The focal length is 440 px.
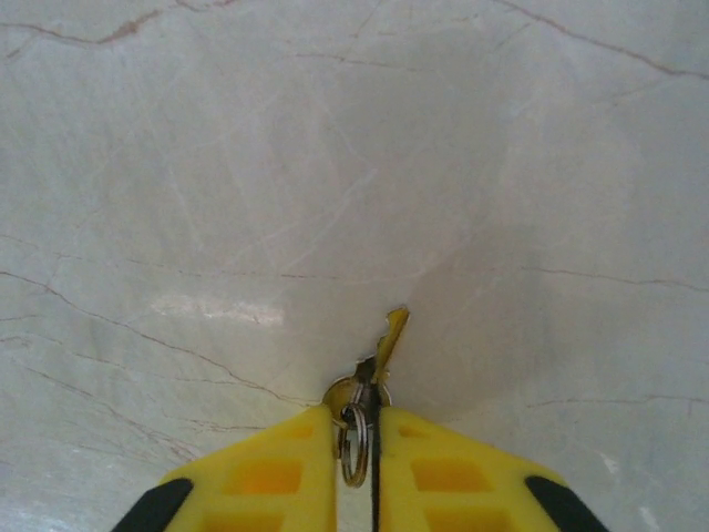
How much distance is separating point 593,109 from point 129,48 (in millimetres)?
77

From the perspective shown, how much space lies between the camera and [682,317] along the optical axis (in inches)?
2.98

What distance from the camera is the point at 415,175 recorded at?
75mm

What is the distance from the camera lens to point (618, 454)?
0.09 metres

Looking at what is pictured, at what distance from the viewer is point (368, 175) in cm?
7.6

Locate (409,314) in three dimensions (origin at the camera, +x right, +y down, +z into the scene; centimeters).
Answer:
(1.1, 0.9, 8.3)

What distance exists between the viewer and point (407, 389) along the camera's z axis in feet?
0.29

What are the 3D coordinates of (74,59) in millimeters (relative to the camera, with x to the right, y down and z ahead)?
(-49, -37, 76)

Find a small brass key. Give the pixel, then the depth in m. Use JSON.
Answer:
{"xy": [390, 333], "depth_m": 0.085}

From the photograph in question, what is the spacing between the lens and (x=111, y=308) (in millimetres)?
93

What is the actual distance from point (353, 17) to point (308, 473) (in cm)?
7.1

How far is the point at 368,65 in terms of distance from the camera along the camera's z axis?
0.229ft

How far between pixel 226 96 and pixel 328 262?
0.03m

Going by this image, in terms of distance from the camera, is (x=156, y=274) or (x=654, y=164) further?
(x=156, y=274)

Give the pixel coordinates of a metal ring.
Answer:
(355, 442)

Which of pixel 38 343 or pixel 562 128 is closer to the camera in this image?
pixel 562 128

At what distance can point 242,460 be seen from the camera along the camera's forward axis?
7.1 centimetres
